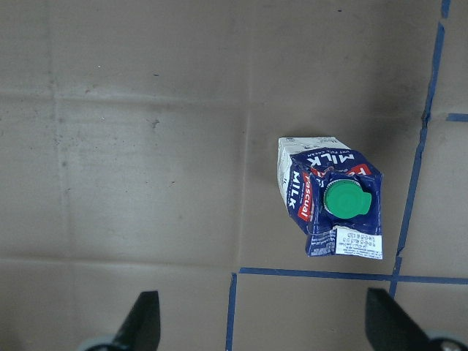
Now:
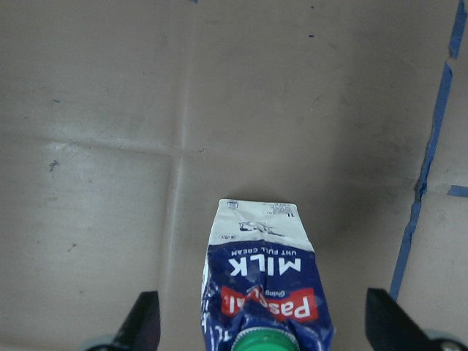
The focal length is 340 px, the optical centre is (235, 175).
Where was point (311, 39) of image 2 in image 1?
[339, 12]
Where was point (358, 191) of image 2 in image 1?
[380, 123]
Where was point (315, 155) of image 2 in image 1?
[347, 99]
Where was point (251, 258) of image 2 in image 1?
[321, 156]
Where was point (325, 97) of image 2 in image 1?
[352, 55]
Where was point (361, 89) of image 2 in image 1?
[378, 47]
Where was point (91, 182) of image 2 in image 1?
[184, 133]
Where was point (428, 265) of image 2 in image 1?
[435, 175]
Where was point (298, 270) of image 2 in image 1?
[353, 158]
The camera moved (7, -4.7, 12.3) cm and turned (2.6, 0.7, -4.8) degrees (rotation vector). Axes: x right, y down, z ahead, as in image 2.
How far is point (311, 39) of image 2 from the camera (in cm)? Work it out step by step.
Match in image 1: (339, 12)
Lens distortion: small
Without the rotation = (339, 12) rotated by (-2.6, -0.7, 4.8) degrees = (345, 40)
Shift in x = 345 - 311 = 34 px
Pixels from centre = 345 - 235 = 110 px
Depth = (focal length * move right - pixels from centre * move ahead) / shift = (340 * 7 - 110 * 12.3) / 34 = (2380 - 1353) / 34 = 1027 / 34 = 30.2 cm
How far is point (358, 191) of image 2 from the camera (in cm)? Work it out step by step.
Match in image 1: (380, 123)
Lens distortion: small
Without the rotation = (380, 123) rotated by (-2.6, -0.7, 4.8) degrees = (378, 151)
Shift in y = 151 - 191 = -40 px
Pixels from centre = 151 - 175 = -24 px
Depth = (focal length * move down - pixels from centre * move ahead) / shift = (340 * (-4.7) - (-24) * 12.3) / (-40) = (-1598 - (-295.2)) / (-40) = -1302.8 / (-40) = 32.6 cm
